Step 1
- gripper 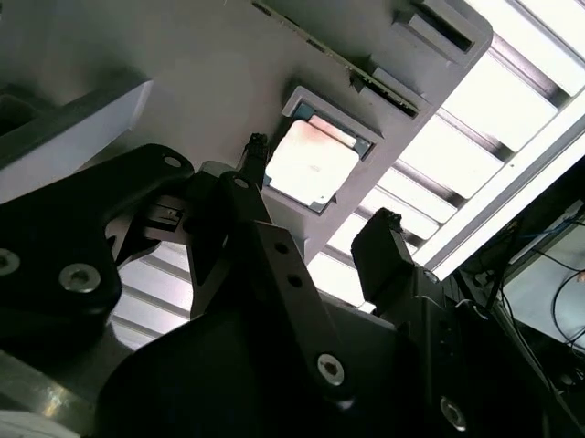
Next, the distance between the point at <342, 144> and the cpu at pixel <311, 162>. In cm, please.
2.0

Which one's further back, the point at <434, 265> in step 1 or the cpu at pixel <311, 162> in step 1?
point at <434, 265> in step 1

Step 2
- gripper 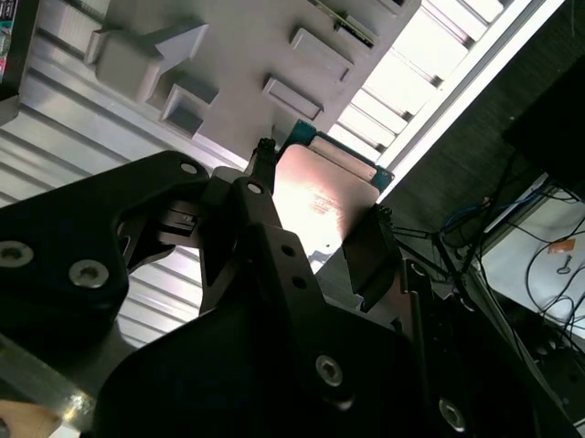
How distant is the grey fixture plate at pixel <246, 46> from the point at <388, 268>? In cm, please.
26.2

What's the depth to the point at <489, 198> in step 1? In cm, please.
23.8

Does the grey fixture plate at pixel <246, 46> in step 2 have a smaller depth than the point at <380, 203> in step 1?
no

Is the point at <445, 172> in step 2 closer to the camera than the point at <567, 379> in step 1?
yes

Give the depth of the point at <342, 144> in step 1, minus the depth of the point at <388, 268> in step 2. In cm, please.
7.2

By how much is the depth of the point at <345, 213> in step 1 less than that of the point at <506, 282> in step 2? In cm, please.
117.6

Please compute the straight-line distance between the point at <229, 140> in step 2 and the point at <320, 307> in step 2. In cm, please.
31.1

